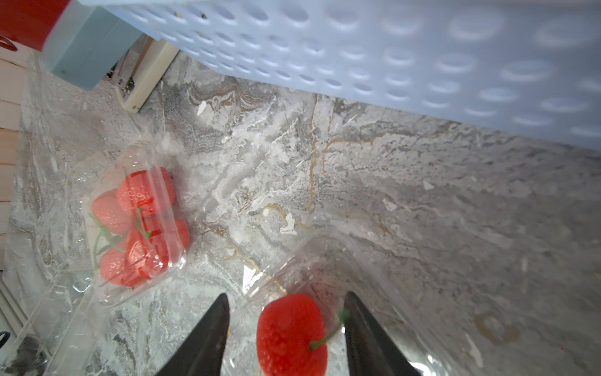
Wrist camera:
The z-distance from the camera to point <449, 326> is 9.9 cm.
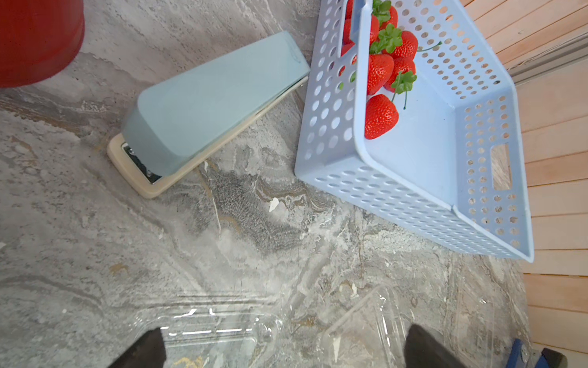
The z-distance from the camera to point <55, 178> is 13.6 cm.
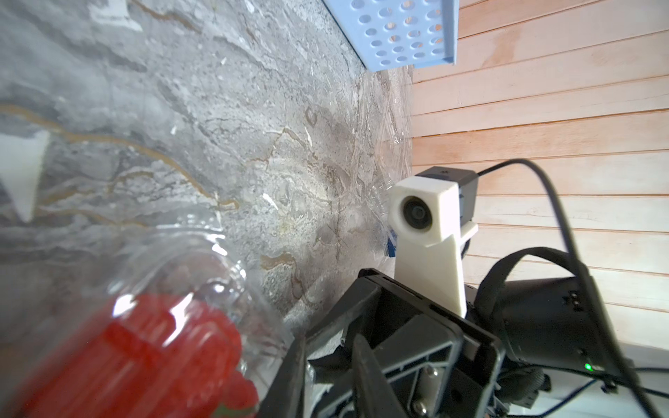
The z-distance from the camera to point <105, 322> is 6.6 cm.
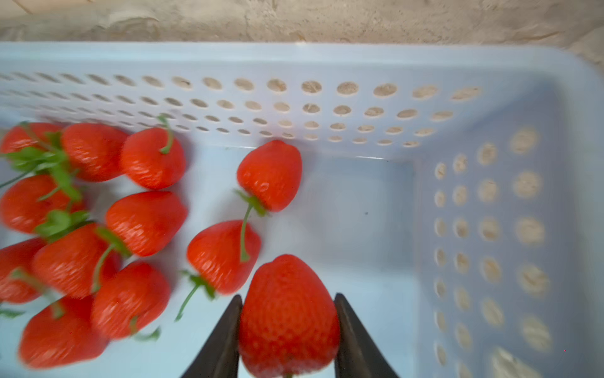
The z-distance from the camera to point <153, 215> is 13.3 cm.
